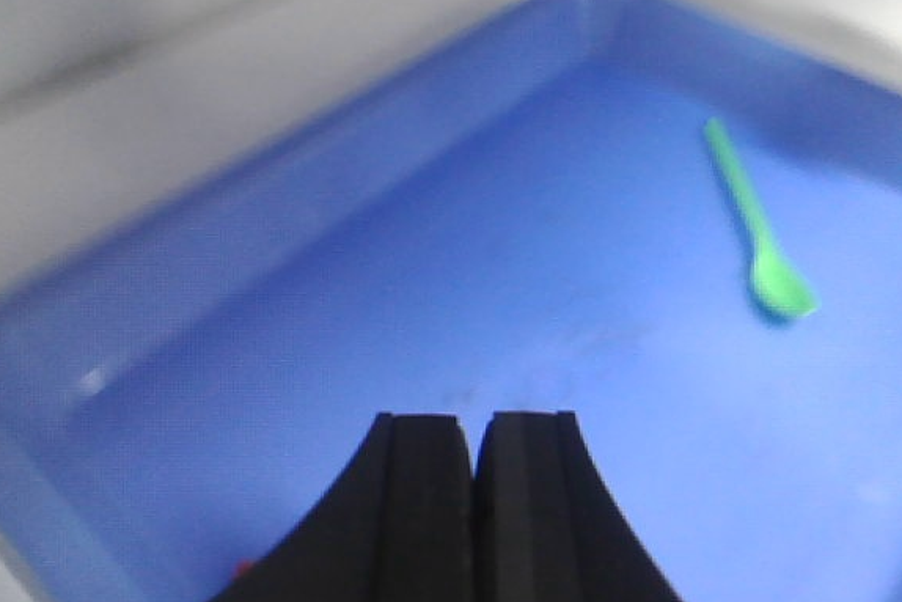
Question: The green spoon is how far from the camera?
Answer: 0.275 m

